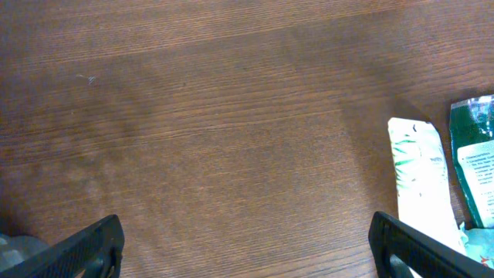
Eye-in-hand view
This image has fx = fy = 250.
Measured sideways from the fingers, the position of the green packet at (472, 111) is 22.2 centimeters to the right.
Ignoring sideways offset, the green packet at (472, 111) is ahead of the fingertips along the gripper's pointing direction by 16.1 centimeters.
